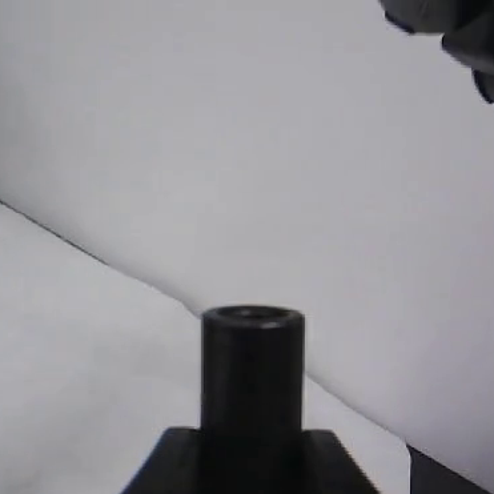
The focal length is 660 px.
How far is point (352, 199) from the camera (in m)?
0.683
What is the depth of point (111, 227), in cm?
77.8
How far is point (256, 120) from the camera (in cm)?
68.5
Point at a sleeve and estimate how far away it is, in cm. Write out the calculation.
Location: (253, 388)
Endpoints: (201, 415), (301, 415)
Size in the image = 301 − 201 = 100 px
Physical size ≈ 1.7 cm
Distance = focal length × physical size ÷ size in the image = 660 × 1.7 ÷ 100 = 11.2 cm
